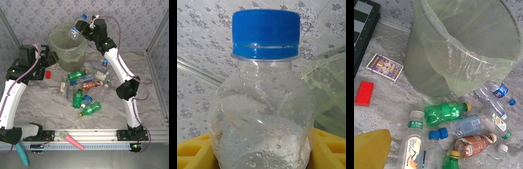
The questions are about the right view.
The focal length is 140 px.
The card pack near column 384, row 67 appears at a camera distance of 0.417 meters.
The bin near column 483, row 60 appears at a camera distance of 0.227 meters.
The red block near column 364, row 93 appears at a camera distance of 0.353 meters.
